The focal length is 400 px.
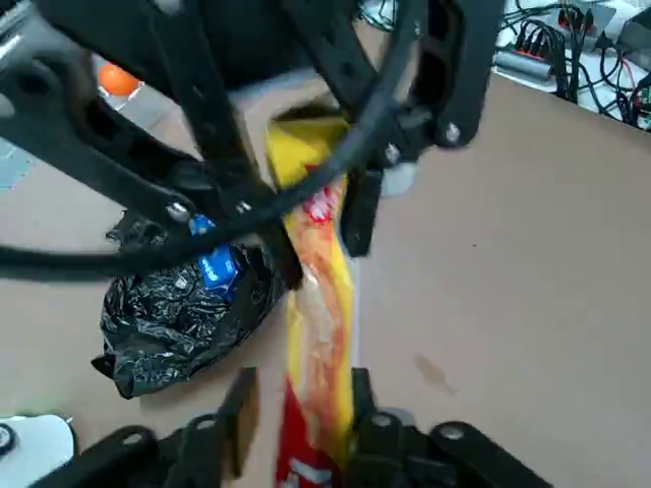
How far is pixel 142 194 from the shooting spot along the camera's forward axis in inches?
4.14

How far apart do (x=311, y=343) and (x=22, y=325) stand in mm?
877

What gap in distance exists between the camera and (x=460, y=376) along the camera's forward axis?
510mm

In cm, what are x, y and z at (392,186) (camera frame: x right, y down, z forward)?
(2.0, -1.9, 12.3)

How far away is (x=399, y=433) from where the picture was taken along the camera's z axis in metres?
0.101

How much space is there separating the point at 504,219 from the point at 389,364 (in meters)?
0.273

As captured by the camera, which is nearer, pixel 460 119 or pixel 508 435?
pixel 460 119

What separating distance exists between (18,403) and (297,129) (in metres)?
0.832

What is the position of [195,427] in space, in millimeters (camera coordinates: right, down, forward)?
(-36, 49, 106)

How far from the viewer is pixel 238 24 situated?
8.9cm

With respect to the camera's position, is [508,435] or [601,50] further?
[601,50]

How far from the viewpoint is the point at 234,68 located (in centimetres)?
9.5

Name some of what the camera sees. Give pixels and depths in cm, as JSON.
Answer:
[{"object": "packet", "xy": [316, 306], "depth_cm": 11.2}]

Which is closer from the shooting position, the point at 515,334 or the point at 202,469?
the point at 202,469

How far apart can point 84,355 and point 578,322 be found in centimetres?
77.2

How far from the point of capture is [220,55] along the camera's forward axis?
3.62 inches

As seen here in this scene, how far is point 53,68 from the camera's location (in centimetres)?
8.4

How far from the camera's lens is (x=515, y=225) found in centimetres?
57.5
